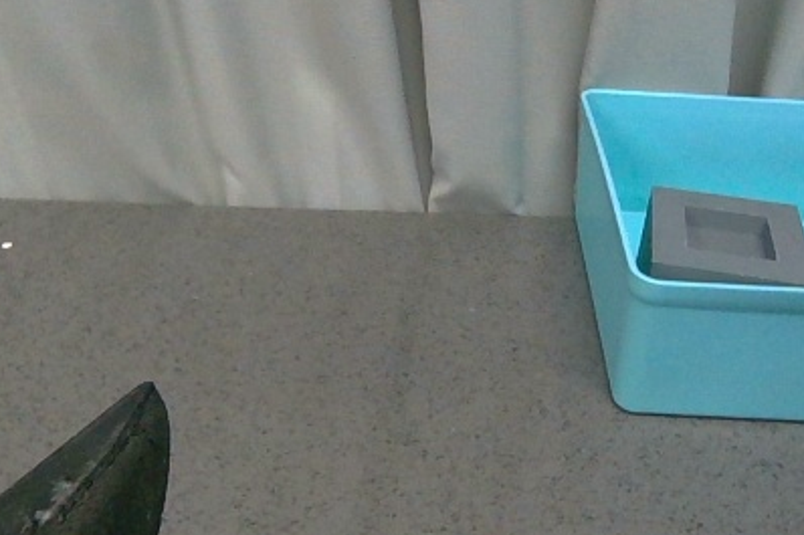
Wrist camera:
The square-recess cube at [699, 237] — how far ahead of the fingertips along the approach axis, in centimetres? 34.7
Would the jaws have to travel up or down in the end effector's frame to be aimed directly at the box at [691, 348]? down
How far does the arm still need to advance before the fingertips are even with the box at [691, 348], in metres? 0.268
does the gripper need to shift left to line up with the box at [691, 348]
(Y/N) N
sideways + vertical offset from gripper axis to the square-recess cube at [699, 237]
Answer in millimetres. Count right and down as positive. +160, +167
